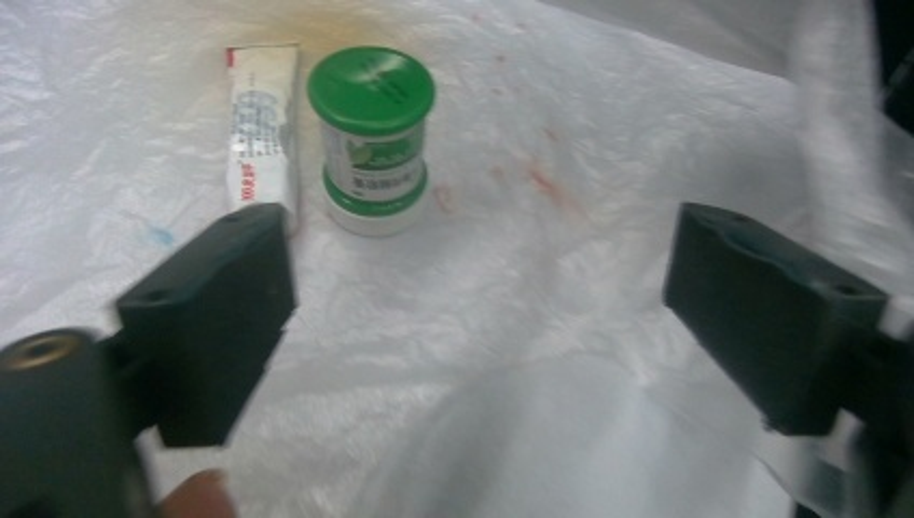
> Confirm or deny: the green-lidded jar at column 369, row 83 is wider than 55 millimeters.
No
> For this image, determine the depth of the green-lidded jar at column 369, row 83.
5.7 inches
